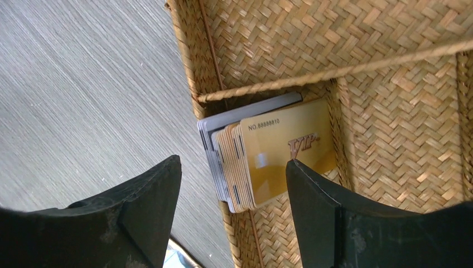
Q1. Work out how far the gripper fingertips are from the gold VIP card @ 286,134.
[1] 25 mm
[2] 41 mm
[3] 66 mm
[4] 109 mm
A1. 2

